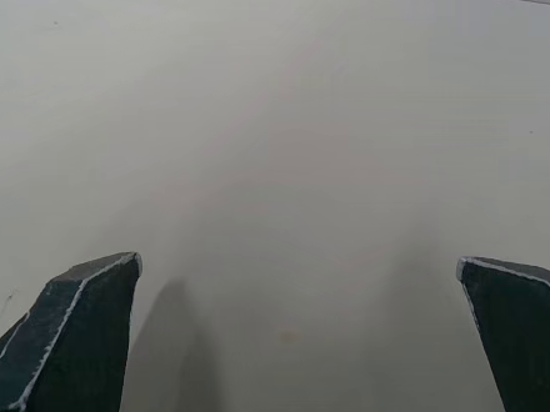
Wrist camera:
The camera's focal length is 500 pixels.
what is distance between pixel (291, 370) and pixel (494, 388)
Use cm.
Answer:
3.8 cm
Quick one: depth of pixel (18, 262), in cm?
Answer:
11.9 cm
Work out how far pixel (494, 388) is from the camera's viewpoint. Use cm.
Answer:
9.2 cm
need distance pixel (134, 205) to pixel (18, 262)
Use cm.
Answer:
3.2 cm
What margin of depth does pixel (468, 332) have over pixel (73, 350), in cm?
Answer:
3.6 cm
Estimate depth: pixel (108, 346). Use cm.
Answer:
7.7 cm
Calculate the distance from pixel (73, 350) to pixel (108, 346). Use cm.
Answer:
1.2 cm
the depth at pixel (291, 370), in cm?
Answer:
10.0 cm
